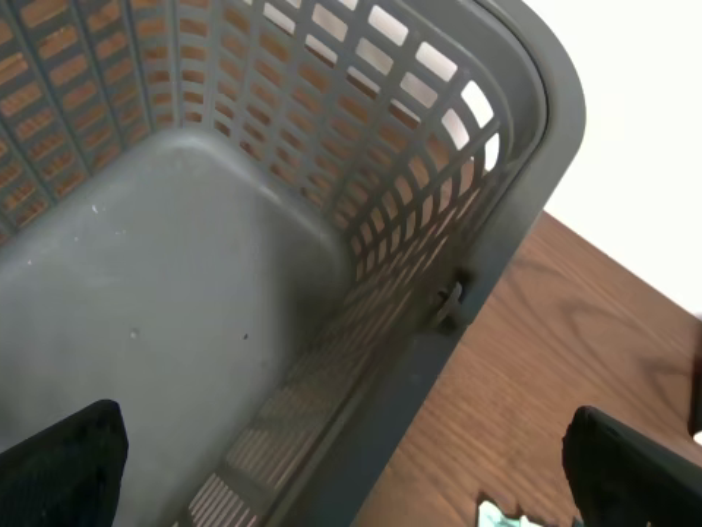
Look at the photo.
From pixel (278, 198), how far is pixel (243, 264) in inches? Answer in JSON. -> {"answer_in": 3.0}
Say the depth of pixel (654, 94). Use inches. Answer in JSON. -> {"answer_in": 16.4}
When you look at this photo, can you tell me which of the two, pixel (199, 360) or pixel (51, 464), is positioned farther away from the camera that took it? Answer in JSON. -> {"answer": "pixel (199, 360)"}
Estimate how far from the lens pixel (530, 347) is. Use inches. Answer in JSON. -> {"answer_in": 19.5}
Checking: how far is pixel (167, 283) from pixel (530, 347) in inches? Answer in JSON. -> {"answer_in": 14.3}
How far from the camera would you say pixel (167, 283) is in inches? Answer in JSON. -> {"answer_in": 16.2}
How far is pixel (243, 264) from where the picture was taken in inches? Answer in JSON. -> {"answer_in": 17.2}
